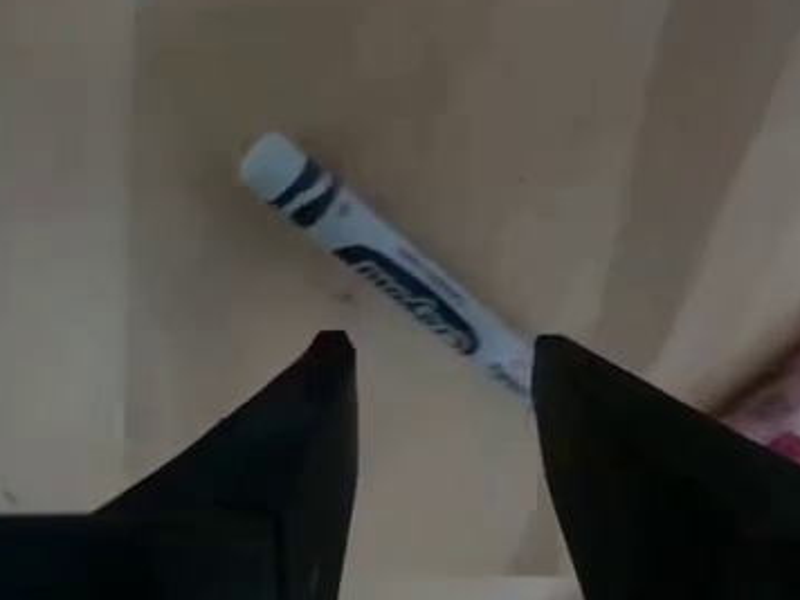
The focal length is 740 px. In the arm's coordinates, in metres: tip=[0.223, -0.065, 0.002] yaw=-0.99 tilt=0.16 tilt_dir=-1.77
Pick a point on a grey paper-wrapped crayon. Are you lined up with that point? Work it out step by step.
Grey paper-wrapped crayon: at (387, 266)
Spot straight below the gripper: (438, 309)
Error right in the image ≈ -0.008 m
Error up in the image ≈ 0.009 m
Image right, in the arm's axes = (cos(yaw), sin(yaw)) = (cos(-0.99), sin(-0.99)) = (0.549, -0.836)
Image up, in the arm's axes = (-sin(yaw), cos(yaw)) = (0.836, 0.549)
Move = error right * image right + error up * image up = -0.008 * (0.549, -0.836) + 0.009 * (0.836, 0.549) = (0.003, 0.012) m
Goal = tip + move = (0.223, -0.065) + (0.003, 0.012) = (0.226, -0.053) m
Distance to move = sqrt(0.003^2 + 0.012^2) = 0.012 m
Lined up (within 0.02 m)? 0.012 < 0.02, so yes
